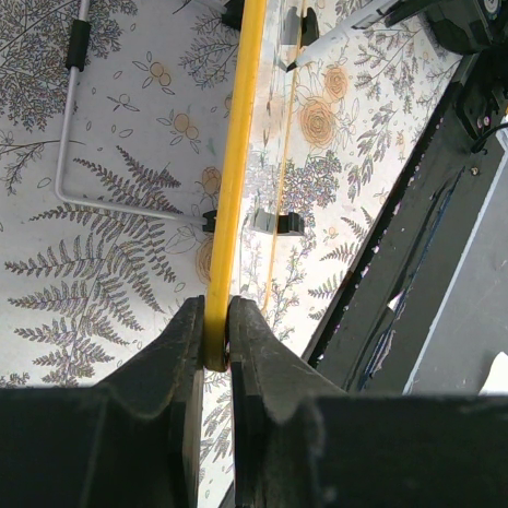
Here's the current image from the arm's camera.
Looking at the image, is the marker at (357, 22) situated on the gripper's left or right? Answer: right
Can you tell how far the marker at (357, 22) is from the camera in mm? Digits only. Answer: 232
